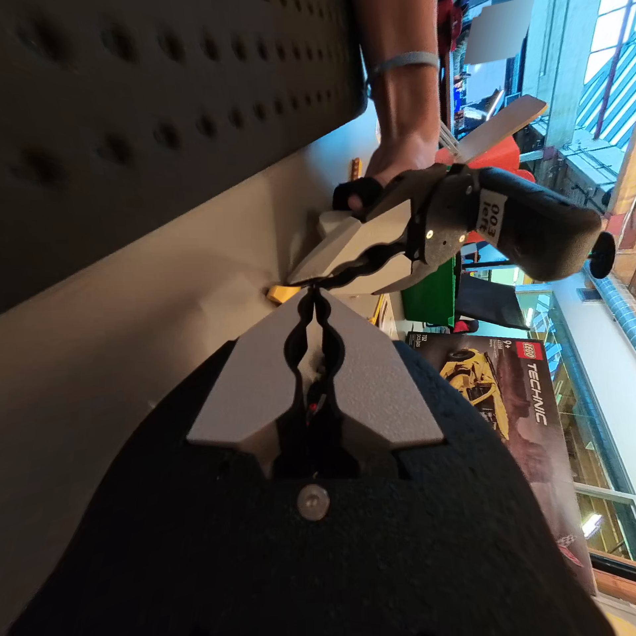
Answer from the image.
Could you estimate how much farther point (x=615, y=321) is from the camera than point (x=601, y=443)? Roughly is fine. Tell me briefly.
Estimated 35 inches.
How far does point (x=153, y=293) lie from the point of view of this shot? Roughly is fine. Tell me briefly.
Close to 4 inches.
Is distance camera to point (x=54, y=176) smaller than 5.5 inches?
Yep.
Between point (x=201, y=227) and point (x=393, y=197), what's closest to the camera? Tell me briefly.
Point (x=201, y=227) is closer to the camera.
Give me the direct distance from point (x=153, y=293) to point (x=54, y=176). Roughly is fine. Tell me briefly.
About 2 inches, straight-line.
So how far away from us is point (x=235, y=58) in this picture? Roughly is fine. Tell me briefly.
I'd estimate 5 inches.
